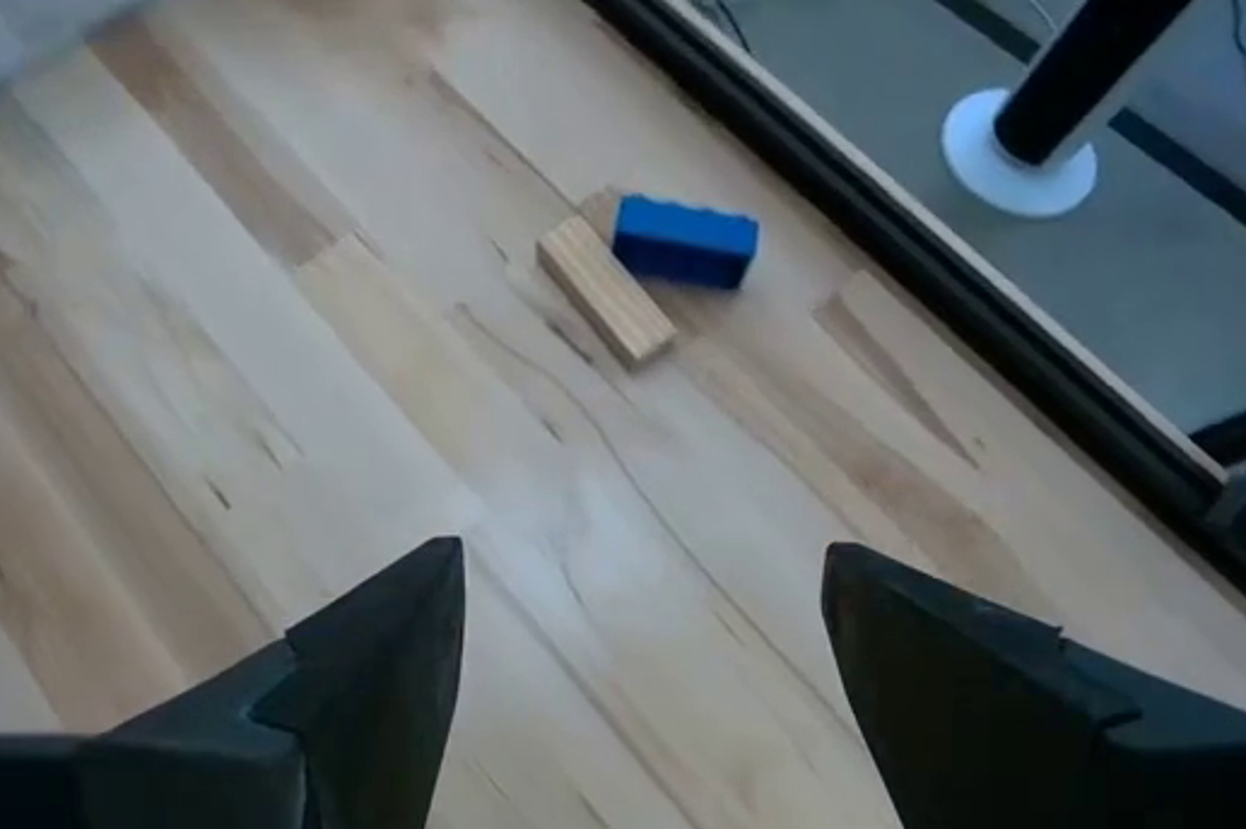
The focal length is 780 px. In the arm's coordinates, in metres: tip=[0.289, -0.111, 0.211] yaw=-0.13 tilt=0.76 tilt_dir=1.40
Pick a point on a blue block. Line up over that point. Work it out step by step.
Blue block: at (692, 244)
Where the gripper would land: (581, 701)
Gap right in the picture ≈ 0.048 m
Gap up in the picture ≈ 0.191 m
Picture right, in the arm's axes = (cos(yaw), sin(yaw)) = (cos(-0.13), sin(-0.13)) = (0.992, -0.130)
Picture up, in the arm's axes = (-sin(yaw), cos(yaw)) = (0.130, 0.992)
Move = gap right × picture right + gap up × picture up = 0.048 × (0.992, -0.130) + 0.191 × (0.130, 0.992) = (0.072, 0.183) m
New position = tip + move = (0.289, -0.111) + (0.072, 0.183) = (0.361, 0.072) m
Length of the move = √(0.072² + 0.183²) = 0.197 m
Lined up before moving (within 0.02 m)? 0.197 ≥ 0.02, so no
